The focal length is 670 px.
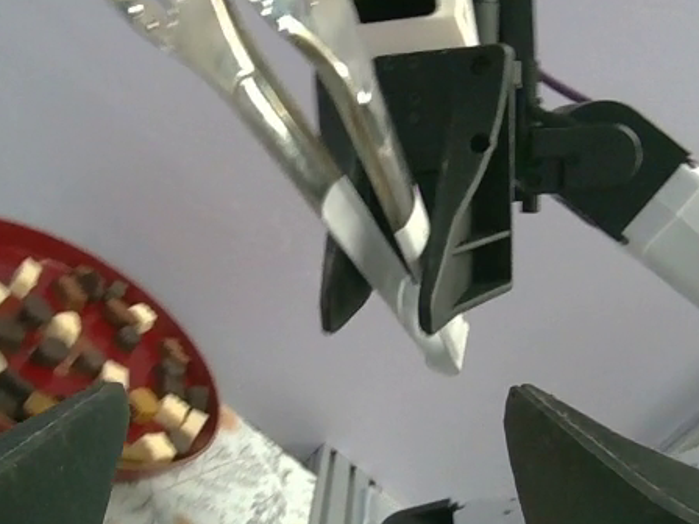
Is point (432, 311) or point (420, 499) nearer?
point (432, 311)

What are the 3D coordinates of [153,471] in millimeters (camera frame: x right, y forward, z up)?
(-153, 508, -164)

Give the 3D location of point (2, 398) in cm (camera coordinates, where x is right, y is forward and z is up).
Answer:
(-24.2, 45.1, -9.5)

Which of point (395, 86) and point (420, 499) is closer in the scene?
point (395, 86)

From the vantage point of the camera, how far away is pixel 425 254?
243 millimetres

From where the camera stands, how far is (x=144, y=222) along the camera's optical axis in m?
0.732

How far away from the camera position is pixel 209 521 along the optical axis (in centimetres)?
53.9

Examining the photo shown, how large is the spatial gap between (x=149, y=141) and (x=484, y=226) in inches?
20.31

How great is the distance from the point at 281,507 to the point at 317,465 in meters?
0.123

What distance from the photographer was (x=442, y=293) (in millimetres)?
244

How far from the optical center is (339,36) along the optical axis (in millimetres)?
168

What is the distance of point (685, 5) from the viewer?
26.46 inches

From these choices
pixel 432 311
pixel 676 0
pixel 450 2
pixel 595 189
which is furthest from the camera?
pixel 676 0

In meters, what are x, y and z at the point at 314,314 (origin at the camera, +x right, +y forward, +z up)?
(-0.040, 0.747, -0.059)

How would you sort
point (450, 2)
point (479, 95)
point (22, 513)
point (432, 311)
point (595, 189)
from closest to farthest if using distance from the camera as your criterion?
point (22, 513)
point (432, 311)
point (479, 95)
point (450, 2)
point (595, 189)

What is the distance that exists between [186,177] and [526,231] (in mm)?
367

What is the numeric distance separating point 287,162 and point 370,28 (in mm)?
141

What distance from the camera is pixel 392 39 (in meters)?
0.312

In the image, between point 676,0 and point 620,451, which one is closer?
point 620,451

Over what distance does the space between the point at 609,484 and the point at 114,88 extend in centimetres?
70.4

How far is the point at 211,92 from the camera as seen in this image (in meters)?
0.702

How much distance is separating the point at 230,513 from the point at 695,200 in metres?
0.433

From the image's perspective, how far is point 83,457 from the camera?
119mm
